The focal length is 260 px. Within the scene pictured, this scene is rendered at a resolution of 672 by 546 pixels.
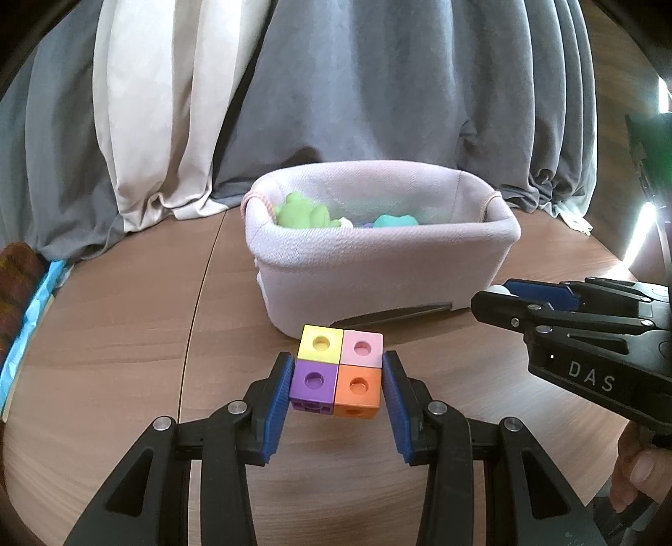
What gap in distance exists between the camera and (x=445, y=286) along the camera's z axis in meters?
0.202

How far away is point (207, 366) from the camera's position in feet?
0.656

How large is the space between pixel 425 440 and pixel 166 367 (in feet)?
0.740

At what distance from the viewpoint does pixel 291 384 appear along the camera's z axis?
0.344ft

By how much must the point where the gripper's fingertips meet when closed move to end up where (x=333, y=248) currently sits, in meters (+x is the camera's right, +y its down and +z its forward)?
(-0.001, -0.059, 0.015)

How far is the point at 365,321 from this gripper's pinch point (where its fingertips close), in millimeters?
95

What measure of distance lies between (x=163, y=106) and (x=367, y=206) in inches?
14.13

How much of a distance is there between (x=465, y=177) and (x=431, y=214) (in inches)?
2.35

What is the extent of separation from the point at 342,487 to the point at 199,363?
156 mm

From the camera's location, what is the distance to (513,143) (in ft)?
1.221

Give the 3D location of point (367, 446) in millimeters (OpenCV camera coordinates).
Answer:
(22, 106, 155)

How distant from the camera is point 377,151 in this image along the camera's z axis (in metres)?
0.470

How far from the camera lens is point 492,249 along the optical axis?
176 mm

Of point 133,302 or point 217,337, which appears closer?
point 217,337

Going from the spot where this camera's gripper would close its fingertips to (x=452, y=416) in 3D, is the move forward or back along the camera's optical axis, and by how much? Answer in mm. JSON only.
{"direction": "back", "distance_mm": 61}

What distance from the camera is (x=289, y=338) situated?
225 millimetres

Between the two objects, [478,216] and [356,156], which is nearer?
[478,216]

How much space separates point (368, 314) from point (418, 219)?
0.456 ft

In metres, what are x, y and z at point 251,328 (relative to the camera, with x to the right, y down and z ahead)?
(-0.080, 0.034, 0.233)

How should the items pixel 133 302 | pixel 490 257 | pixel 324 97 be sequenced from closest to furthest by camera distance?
pixel 490 257 < pixel 133 302 < pixel 324 97

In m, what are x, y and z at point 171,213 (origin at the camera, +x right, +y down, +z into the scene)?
(-0.329, -0.158, 0.428)

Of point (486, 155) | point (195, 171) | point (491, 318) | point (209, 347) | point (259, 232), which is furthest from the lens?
point (486, 155)

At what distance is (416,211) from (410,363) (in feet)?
0.551

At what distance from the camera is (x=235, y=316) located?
9.62 inches

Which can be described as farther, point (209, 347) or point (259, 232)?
point (209, 347)

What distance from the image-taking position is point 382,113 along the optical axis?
0.414 meters

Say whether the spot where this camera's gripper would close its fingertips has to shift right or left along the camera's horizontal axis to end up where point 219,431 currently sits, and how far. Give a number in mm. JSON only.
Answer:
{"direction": "left", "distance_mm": 34}
